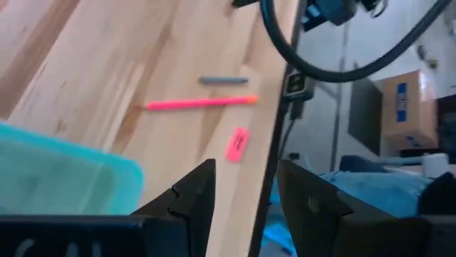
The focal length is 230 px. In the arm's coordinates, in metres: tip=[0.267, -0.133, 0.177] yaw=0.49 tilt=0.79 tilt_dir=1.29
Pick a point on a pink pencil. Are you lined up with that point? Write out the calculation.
Pink pencil: pixel (251, 99)
Going straight down, the gripper lands at: (140, 172)
Offset right in the image ≈ 0.162 m
Offset up in the image ≈ 0.117 m
Image right, in the arm's axes = (cos(yaw), sin(yaw)) = (cos(0.49), sin(0.49)) = (0.882, 0.471)
Image up, in the arm's axes = (-sin(yaw), cos(yaw)) = (-0.471, 0.882)
Move = offset right * image right + offset up * image up = 0.162 * (0.882, 0.471) + 0.117 * (-0.471, 0.882) = (0.088, 0.179) m
Goal = tip + move = (0.267, -0.133) + (0.088, 0.179) = (0.355, 0.046) m
Distance to move = sqrt(0.088^2 + 0.179^2) = 0.199 m
Lined up (within 0.02 m)? 0.199 >= 0.02, so no
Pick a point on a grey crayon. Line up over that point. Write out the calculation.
Grey crayon: pixel (206, 79)
Going straight down, the gripper lands at: (140, 172)
Offset right in the image ≈ 0.081 m
Offset up in the image ≈ 0.131 m
Image right, in the arm's axes = (cos(yaw), sin(yaw)) = (cos(0.49), sin(0.49)) = (0.882, 0.471)
Image up, in the arm's axes = (-sin(yaw), cos(yaw)) = (-0.471, 0.882)
Move = offset right * image right + offset up * image up = 0.081 * (0.882, 0.471) + 0.131 * (-0.471, 0.882) = (0.010, 0.154) m
Goal = tip + move = (0.267, -0.133) + (0.010, 0.154) = (0.277, 0.021) m
Distance to move = sqrt(0.010^2 + 0.154^2) = 0.154 m
Lined up to begin with (within 0.02 m)? 0.154 >= 0.02, so no
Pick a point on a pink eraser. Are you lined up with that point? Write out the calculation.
Pink eraser: pixel (238, 142)
Going straight down, the gripper lands at: (140, 172)
Offset right in the image ≈ 0.138 m
Offset up in the image ≈ 0.046 m
Image right, in the arm's axes = (cos(yaw), sin(yaw)) = (cos(0.49), sin(0.49)) = (0.882, 0.471)
Image up, in the arm's axes = (-sin(yaw), cos(yaw)) = (-0.471, 0.882)
Move = offset right * image right + offset up * image up = 0.138 * (0.882, 0.471) + 0.046 * (-0.471, 0.882) = (0.100, 0.106) m
Goal = tip + move = (0.267, -0.133) + (0.100, 0.106) = (0.367, -0.027) m
Distance to move = sqrt(0.100^2 + 0.106^2) = 0.146 m
Lined up (within 0.02 m)? 0.146 >= 0.02, so no
